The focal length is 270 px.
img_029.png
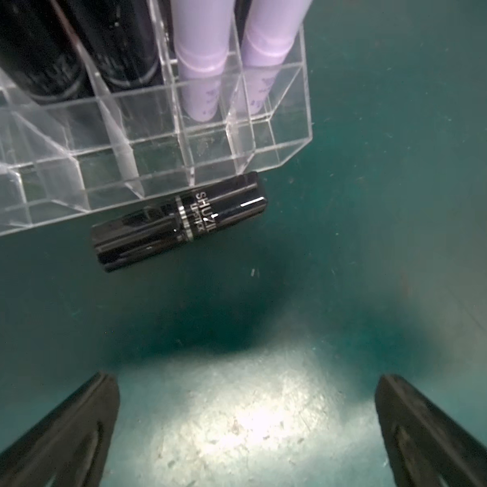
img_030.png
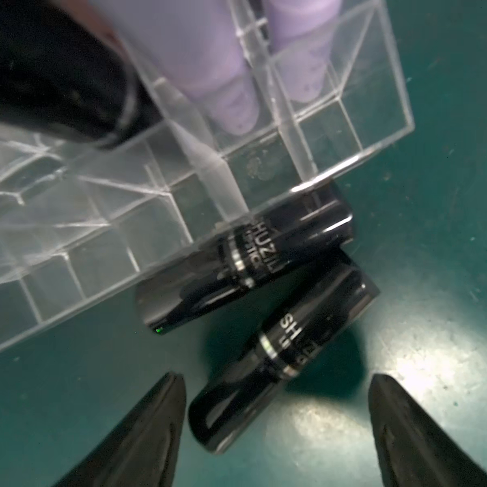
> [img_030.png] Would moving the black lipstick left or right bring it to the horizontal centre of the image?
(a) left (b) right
a
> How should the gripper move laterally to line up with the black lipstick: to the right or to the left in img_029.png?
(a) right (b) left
b
